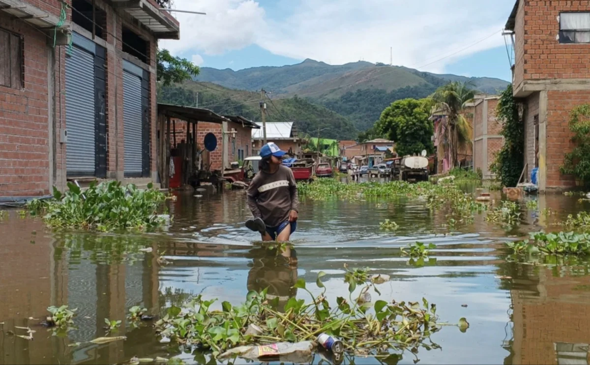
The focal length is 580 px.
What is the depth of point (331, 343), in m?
3.459
